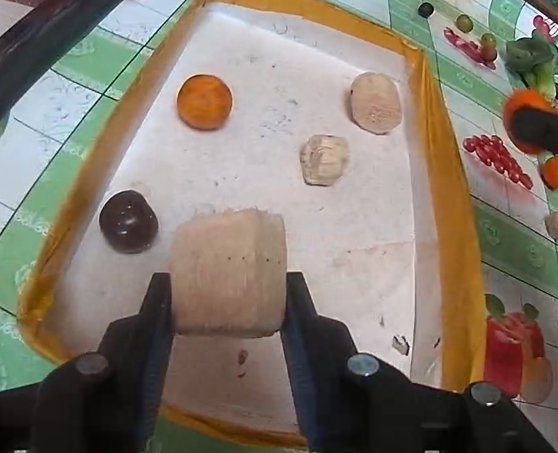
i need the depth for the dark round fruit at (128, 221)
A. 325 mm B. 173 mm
B.

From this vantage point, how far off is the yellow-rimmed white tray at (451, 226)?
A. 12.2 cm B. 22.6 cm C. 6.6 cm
B.

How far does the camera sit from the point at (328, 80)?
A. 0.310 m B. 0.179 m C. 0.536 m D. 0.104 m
A.

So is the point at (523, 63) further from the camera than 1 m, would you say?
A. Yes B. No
B.

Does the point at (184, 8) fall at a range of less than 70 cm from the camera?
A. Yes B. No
A.

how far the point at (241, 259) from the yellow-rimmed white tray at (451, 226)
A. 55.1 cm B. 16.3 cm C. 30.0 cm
B.

